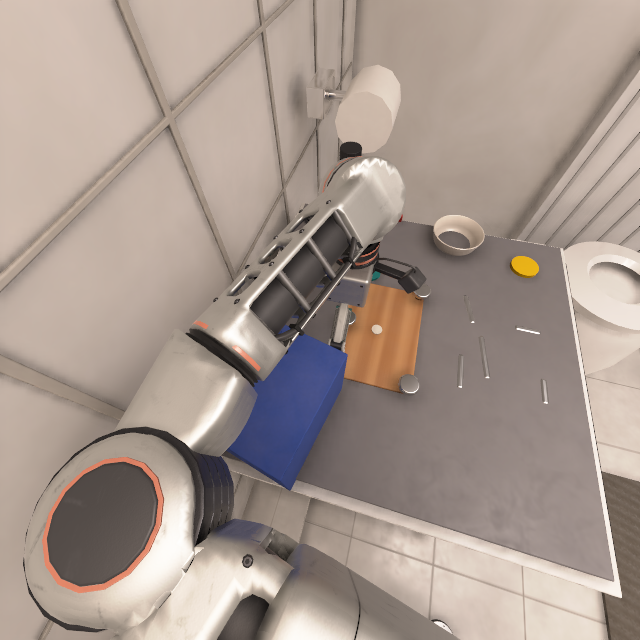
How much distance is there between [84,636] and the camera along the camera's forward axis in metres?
0.422

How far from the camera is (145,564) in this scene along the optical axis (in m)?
0.154

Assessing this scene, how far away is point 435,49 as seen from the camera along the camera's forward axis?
1.068m

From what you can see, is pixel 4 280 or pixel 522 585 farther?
pixel 522 585

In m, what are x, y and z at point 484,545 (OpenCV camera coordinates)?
(0.230, 0.315, 0.425)

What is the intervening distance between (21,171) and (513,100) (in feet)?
4.846

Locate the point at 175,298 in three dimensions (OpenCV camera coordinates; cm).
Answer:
(-21.3, -3.2, 44.7)

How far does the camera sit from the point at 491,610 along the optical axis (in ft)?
3.336

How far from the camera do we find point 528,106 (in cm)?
112.9

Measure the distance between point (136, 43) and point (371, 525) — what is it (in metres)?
1.393

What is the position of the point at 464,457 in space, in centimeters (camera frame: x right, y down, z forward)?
(22.5, 21.4, 47.2)

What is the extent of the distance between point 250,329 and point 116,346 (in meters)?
0.228

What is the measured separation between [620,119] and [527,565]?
1.386 meters

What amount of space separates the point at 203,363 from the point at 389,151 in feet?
4.904

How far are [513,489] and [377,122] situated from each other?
689 mm

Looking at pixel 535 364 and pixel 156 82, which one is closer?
pixel 156 82

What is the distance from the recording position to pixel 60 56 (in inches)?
9.42

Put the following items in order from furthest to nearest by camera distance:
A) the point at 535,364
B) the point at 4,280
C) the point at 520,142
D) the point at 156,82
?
the point at 520,142 → the point at 535,364 → the point at 156,82 → the point at 4,280

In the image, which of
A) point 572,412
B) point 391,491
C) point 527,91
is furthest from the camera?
point 527,91

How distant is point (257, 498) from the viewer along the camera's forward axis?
1.133 metres

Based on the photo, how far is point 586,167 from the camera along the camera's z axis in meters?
1.172

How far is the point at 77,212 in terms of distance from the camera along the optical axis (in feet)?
0.899

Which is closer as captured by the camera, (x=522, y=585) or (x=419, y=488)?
(x=419, y=488)
